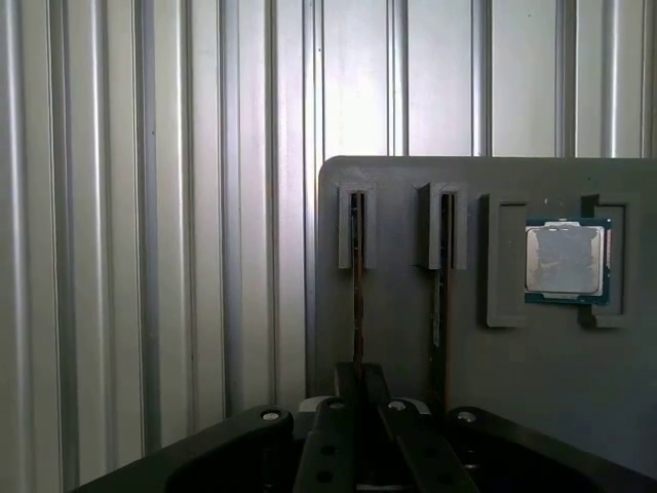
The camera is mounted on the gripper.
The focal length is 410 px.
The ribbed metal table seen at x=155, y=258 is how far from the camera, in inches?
7.5

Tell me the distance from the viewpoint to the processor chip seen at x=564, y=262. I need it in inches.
6.8

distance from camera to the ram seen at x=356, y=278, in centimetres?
17.5

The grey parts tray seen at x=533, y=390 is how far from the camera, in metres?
0.184

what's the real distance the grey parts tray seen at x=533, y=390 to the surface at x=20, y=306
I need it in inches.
9.6

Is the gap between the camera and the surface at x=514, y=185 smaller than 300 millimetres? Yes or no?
Yes

